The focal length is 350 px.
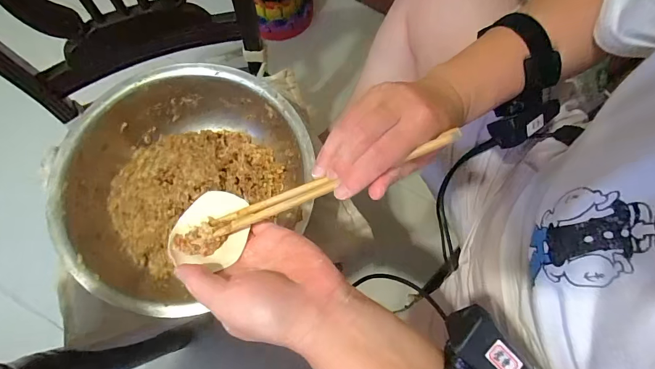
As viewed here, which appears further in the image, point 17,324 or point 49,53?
point 17,324

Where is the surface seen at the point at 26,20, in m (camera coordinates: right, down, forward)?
(-0.402, -0.220, 0.473)

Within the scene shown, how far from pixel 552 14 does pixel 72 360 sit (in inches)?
27.85

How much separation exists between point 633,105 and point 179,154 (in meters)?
0.515

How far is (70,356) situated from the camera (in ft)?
1.587

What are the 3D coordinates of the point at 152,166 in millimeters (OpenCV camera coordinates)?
(-261, -26, 528)

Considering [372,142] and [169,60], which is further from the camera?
[169,60]

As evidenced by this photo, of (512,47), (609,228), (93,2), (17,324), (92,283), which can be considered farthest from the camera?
(17,324)

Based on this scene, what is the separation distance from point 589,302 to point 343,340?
0.166 metres

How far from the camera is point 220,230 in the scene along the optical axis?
29.3cm

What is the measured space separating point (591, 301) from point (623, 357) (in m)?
0.038

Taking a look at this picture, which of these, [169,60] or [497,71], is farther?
[169,60]

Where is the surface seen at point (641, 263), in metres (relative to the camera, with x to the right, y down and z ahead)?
(0.180, 0.045, 0.203)

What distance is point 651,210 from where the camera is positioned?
0.675ft

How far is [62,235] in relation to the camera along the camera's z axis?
1.444 feet

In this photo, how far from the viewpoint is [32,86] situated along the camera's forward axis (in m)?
0.535

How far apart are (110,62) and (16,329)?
89.0 cm

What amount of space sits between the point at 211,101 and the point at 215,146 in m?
0.084

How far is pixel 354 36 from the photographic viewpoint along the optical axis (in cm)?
124.0

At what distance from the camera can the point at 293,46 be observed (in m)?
1.193

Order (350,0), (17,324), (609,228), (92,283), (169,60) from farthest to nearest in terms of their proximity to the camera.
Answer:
(350,0) > (17,324) > (169,60) > (92,283) > (609,228)

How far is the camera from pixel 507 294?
33.5cm

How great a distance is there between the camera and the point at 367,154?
0.839 feet
